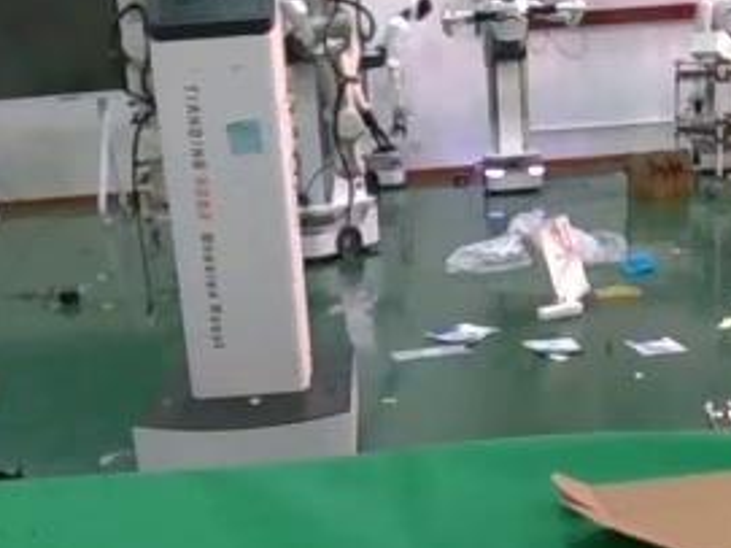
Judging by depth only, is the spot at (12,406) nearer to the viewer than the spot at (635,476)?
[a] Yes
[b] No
b
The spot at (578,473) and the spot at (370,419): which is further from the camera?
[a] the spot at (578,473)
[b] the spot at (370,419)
b
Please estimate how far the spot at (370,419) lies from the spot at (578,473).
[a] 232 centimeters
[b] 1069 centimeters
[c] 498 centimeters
a
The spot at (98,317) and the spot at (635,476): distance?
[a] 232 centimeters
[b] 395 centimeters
b
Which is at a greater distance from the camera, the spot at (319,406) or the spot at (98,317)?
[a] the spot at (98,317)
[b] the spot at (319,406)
a
